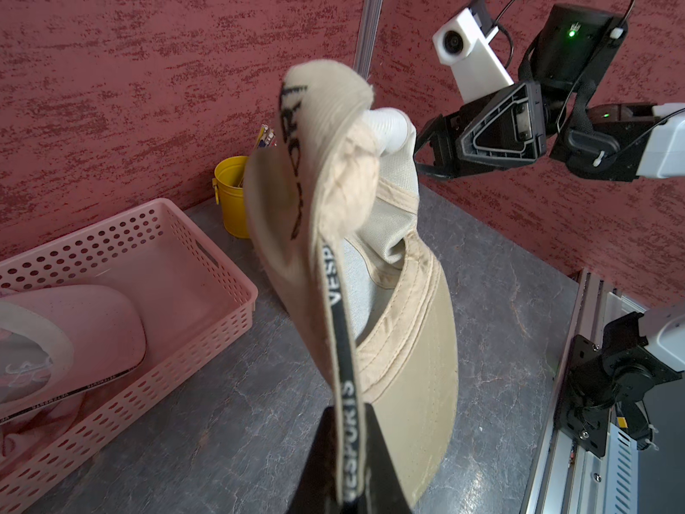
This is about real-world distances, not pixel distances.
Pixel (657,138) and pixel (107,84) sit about 25.7 inches from each other.
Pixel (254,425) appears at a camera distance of 15.1 inches.
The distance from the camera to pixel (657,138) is 10.5 inches.
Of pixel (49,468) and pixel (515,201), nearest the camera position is pixel (49,468).
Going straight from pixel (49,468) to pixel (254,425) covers 7.8 inches.
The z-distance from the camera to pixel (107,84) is 16.0 inches.
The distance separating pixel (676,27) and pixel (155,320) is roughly 36.0 inches.
